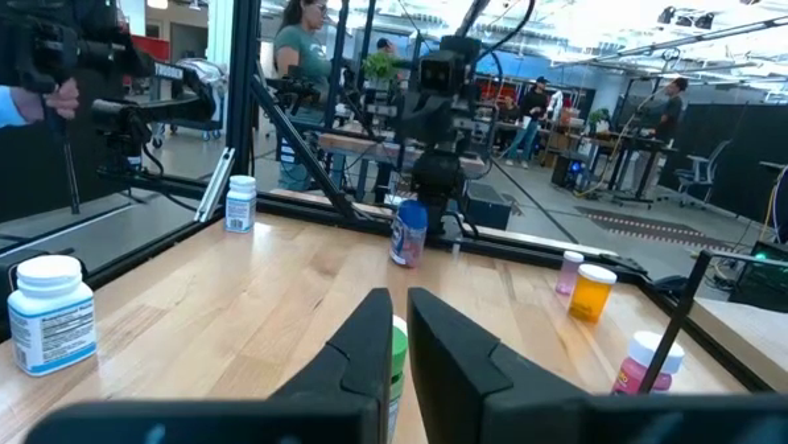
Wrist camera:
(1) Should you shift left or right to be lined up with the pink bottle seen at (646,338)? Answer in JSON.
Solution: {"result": "right"}
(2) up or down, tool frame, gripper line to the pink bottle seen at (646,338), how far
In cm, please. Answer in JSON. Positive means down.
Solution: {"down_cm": 15.8}
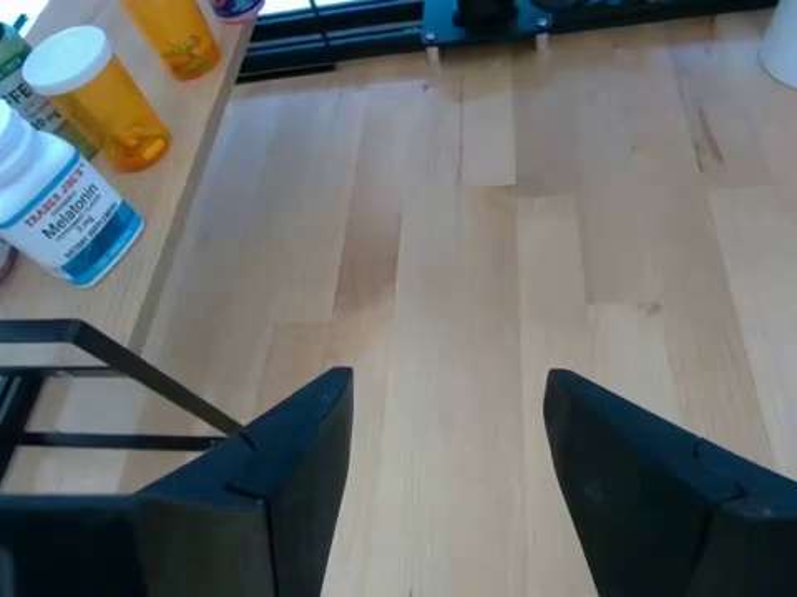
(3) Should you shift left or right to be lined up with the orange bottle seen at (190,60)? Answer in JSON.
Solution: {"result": "left"}
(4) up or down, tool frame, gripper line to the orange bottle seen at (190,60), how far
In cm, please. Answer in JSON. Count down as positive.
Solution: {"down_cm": -8.4}
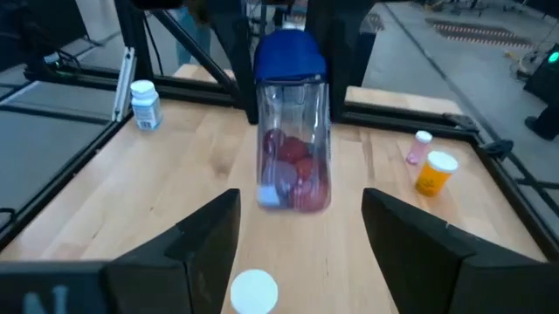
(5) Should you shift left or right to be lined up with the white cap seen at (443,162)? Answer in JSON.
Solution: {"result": "right"}
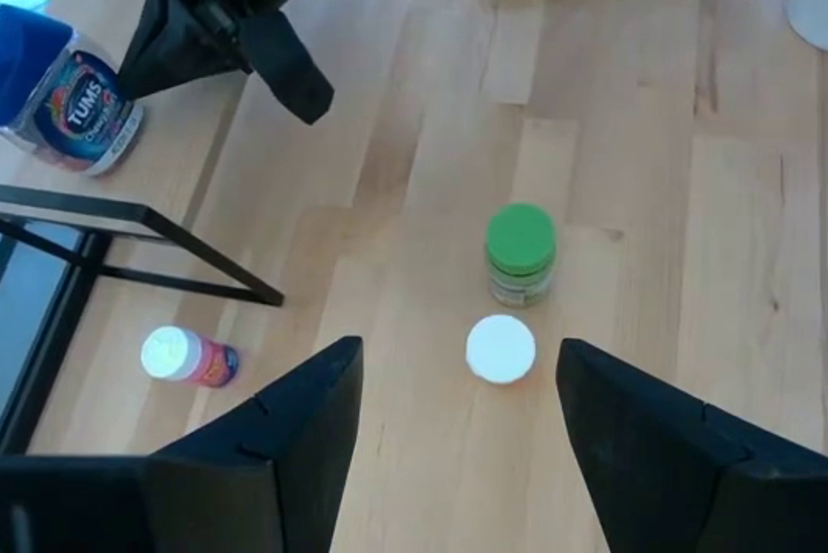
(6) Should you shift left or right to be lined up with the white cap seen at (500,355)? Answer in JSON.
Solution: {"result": "right"}
